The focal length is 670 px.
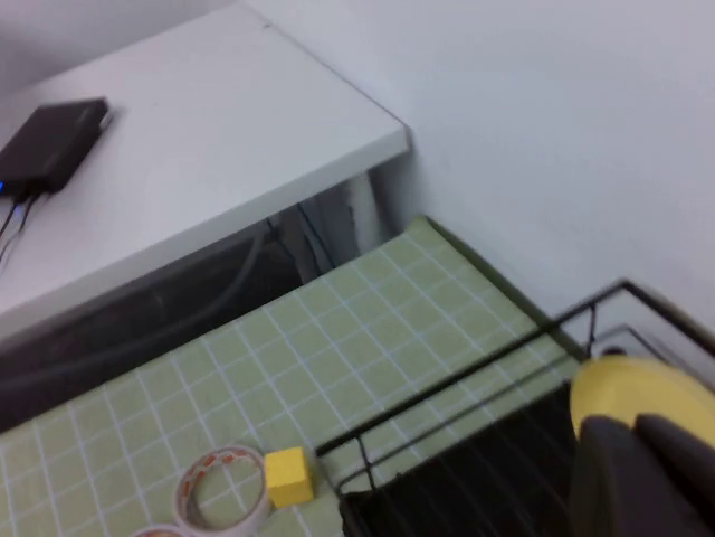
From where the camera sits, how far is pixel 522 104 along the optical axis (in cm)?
59.1

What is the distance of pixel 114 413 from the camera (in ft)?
2.194

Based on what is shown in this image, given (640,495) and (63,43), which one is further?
(63,43)

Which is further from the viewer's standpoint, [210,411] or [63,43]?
[63,43]

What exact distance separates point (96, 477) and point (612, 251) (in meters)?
0.502

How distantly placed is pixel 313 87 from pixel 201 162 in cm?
19.2

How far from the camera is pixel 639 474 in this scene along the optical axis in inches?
3.66

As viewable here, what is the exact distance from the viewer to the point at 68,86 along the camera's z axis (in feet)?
3.362

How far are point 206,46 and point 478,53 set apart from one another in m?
0.566

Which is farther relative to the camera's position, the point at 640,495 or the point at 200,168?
the point at 200,168

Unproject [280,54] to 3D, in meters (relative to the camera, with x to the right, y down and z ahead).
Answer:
(-0.098, -0.326, 0.987)

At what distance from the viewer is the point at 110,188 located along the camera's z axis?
2.709 ft

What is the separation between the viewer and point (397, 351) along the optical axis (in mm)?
672

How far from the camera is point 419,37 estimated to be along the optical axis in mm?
689

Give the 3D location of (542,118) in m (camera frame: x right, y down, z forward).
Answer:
(0.165, -0.135, 0.575)

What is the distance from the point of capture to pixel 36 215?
812mm

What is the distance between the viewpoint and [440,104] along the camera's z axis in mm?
714

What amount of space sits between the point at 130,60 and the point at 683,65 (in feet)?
2.790

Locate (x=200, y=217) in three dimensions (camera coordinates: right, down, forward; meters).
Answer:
(-0.167, -0.068, 0.761)

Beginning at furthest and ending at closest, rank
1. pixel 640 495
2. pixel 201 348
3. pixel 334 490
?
pixel 201 348
pixel 334 490
pixel 640 495

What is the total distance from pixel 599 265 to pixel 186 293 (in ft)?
3.598

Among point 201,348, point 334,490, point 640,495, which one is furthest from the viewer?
point 201,348

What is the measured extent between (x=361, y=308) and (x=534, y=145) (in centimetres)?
24.3
